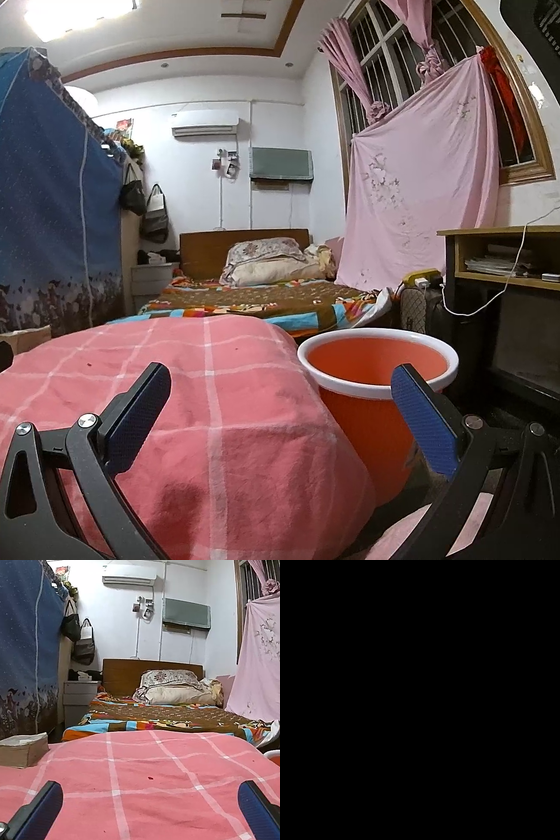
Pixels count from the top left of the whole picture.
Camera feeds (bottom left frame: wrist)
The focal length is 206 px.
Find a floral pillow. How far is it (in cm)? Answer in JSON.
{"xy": [170, 679], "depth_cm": 239.6}
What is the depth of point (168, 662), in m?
2.767
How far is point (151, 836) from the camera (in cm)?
16.8
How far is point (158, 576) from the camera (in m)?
2.531
